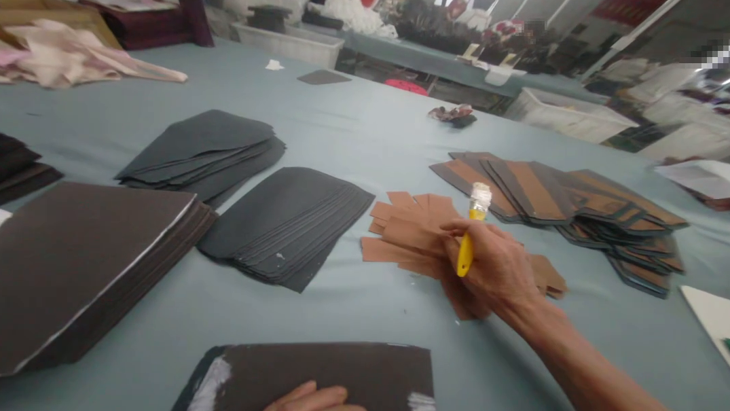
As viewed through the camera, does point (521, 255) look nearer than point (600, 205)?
Yes

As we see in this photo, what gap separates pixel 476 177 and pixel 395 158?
188 millimetres

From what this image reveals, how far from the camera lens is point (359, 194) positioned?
0.367 meters

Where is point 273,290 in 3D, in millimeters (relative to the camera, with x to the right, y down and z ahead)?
(-106, 129, 237)

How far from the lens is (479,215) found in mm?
287

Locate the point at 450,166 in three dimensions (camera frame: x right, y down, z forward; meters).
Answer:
(0.200, -0.123, 0.534)

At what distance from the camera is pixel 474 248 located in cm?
26.0

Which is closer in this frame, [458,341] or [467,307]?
[458,341]

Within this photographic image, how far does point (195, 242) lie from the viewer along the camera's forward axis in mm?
251

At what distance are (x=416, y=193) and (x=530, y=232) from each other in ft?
0.778

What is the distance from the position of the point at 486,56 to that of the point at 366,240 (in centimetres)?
280.9

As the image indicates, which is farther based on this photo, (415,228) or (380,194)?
(380,194)

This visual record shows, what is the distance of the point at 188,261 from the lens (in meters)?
0.236

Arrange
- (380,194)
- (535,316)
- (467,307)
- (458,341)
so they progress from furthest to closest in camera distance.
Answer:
(380,194), (467,307), (458,341), (535,316)

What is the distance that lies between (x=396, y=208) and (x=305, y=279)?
214 millimetres

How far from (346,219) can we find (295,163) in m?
0.190

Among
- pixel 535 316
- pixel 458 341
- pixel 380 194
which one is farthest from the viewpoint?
pixel 380 194

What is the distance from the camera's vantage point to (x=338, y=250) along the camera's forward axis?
0.299m

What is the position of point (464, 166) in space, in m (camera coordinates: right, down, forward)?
(0.234, -0.124, 0.539)

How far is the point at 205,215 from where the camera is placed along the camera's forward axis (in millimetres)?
263

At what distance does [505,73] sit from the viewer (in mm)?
1824

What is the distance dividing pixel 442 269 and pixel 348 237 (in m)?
0.146

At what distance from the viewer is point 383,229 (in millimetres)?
329
